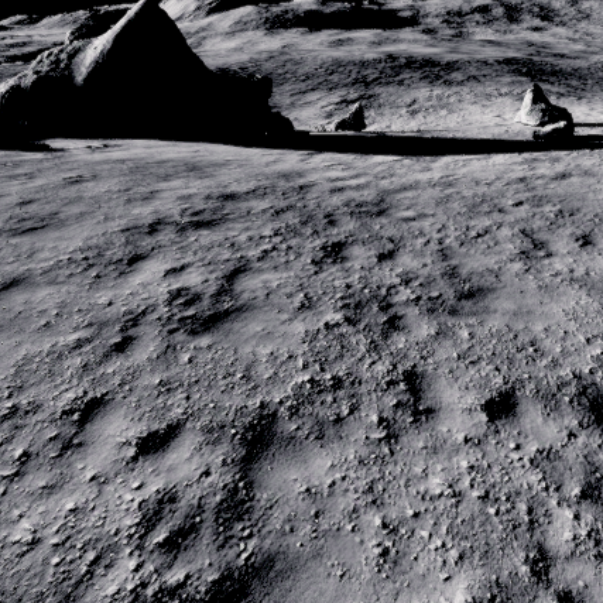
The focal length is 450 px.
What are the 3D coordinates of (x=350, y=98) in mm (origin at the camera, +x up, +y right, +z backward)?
(24504, 5728, -55697)

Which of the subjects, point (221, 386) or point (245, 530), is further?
point (221, 386)

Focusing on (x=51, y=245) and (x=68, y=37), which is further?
(x=68, y=37)

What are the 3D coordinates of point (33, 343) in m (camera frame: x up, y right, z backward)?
(-0.64, -4.03, -6.42)

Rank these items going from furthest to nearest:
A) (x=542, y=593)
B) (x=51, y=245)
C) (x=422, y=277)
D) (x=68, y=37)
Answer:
1. (x=68, y=37)
2. (x=51, y=245)
3. (x=422, y=277)
4. (x=542, y=593)

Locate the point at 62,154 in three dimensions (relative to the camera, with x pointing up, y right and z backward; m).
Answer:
(5.37, -8.76, -15.87)

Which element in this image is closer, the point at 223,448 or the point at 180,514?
the point at 180,514

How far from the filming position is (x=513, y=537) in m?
4.32

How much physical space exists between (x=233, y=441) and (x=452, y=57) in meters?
91.9

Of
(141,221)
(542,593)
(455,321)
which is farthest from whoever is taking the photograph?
(141,221)

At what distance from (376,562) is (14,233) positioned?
9.82 m

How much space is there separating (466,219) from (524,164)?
5.78m

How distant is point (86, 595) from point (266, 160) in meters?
15.1

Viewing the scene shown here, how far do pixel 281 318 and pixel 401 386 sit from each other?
85.8 inches

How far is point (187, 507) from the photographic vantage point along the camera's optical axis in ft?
14.4

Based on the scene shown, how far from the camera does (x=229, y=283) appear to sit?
8082 mm

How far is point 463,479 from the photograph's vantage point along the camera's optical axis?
15.8ft

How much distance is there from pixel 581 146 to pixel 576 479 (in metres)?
16.1

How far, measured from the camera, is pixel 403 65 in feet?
228

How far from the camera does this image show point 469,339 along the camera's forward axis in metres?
6.85

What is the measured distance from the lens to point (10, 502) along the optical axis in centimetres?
432

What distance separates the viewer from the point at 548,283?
8276mm

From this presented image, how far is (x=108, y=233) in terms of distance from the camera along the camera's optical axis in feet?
32.0
